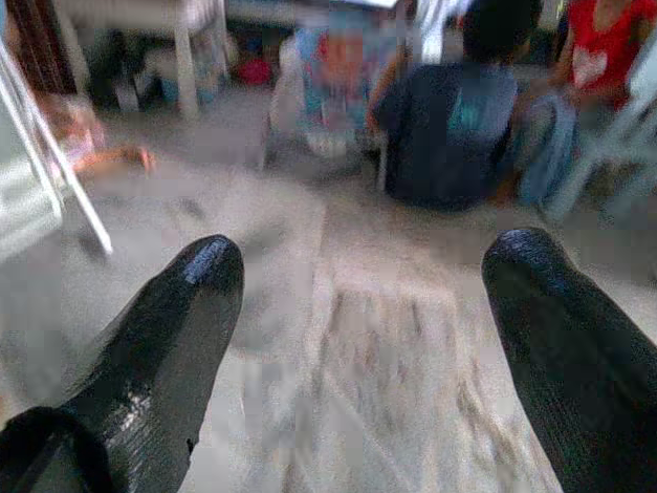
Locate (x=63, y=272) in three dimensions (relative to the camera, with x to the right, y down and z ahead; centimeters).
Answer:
(-64.1, 6.2, 101.9)

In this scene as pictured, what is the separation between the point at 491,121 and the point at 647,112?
442mm

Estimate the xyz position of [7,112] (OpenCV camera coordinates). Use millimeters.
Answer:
(-611, -255, 803)

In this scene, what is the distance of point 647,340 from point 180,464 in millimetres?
77

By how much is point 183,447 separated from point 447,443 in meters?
0.88

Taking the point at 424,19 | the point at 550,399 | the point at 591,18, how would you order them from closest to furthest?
the point at 550,399 → the point at 591,18 → the point at 424,19

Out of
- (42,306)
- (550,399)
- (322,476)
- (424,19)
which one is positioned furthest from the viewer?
(424,19)

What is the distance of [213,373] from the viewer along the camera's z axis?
0.08 meters

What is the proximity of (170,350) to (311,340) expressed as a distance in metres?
0.92

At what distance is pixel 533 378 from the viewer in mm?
80

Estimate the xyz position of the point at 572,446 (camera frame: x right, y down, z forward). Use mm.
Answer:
(40, 33, 69)

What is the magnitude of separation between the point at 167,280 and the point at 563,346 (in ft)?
0.23

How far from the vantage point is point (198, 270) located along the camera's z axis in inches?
3.25

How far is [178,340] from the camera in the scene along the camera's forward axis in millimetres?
66

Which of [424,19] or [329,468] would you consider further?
[424,19]

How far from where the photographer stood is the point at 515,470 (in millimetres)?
806

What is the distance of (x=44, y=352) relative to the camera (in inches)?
34.17

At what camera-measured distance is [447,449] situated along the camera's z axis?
0.82 m

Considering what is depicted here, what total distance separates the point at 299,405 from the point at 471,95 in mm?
874

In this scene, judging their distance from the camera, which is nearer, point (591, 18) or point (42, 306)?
point (42, 306)

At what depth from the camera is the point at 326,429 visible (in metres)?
0.82

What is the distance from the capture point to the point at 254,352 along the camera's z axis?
3.029ft

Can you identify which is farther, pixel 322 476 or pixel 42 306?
pixel 42 306
